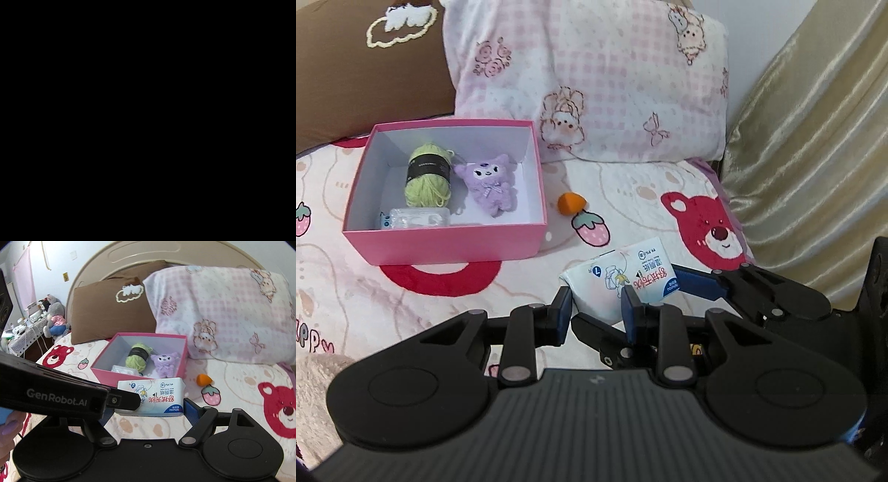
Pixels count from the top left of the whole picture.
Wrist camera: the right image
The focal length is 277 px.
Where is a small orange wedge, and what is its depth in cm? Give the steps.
Pixel: (569, 203)
Edges: (557, 204), (587, 204)
Size in the image = 587 - 557 = 30 px
Actual size ~ 5.4 cm
Depth = focal length * actual size / size in the image = 277 * 5.4 / 30 = 49.9 cm
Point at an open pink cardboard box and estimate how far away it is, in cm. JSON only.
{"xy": [445, 243], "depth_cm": 32.5}
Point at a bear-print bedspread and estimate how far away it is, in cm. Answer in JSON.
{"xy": [629, 193], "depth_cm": 57.1}
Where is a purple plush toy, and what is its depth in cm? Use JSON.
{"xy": [490, 183], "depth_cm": 43.6}
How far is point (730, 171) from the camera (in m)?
0.988
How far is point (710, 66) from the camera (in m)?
0.529
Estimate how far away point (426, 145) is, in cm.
38.7
